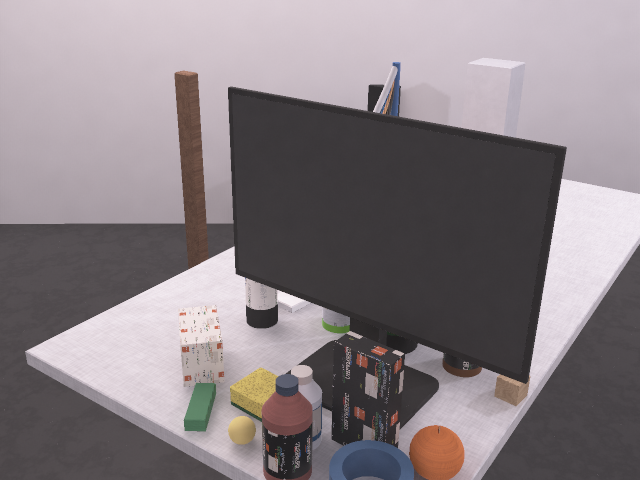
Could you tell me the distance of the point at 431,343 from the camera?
3.293 feet

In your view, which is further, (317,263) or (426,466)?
(317,263)

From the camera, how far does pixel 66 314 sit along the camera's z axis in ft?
9.139

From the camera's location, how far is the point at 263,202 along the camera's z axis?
1117mm

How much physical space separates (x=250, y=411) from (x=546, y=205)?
20.93 inches

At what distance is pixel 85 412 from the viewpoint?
2222 mm

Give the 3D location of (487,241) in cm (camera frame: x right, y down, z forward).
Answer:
(21.8, 0.2, 89.4)

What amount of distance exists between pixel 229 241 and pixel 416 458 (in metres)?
2.634

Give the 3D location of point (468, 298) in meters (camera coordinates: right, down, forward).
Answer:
(0.203, 0.080, 0.939)

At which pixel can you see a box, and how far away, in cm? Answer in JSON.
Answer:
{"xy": [201, 345], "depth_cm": 109.1}

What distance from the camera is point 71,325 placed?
270.9 cm

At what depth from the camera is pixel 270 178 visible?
109.0cm

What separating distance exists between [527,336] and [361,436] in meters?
0.267

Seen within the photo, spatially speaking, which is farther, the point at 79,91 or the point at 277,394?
the point at 79,91

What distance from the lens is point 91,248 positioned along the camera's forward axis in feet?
11.042

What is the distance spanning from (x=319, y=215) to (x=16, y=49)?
2788 mm

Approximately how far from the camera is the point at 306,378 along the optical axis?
3.103 ft

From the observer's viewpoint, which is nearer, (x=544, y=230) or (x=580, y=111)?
(x=544, y=230)
